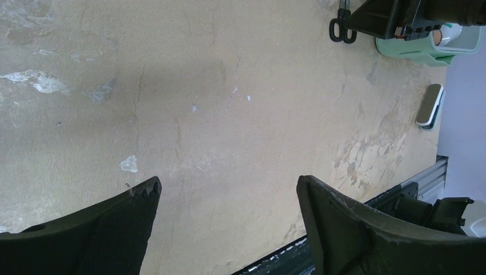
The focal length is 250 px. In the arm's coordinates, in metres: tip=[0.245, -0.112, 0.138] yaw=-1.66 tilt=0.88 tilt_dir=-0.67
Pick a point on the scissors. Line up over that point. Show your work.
Scissors: at (343, 12)
Spot straight below the gripper: (169, 149)
Gap right in the picture ≈ 0.265 m
Gap up in the picture ≈ 0.185 m
Picture right, in the arm's axes = (cos(yaw), sin(yaw)) = (cos(-1.66), sin(-1.66)) = (-0.089, -0.996)
Picture up, in the arm's axes = (-sin(yaw), cos(yaw)) = (0.996, -0.089)
Move = gap right · picture right + gap up · picture up = 0.265 · (-0.089, -0.996) + 0.185 · (0.996, -0.089) = (0.161, -0.280) m
New position = tip + move = (0.245, -0.112) + (0.161, -0.280) = (0.406, -0.392) m
Distance to move = √(0.161² + (-0.280)²) = 0.323 m
Lined up before the move (within 0.02 m)? 0.323 ≥ 0.02, so no
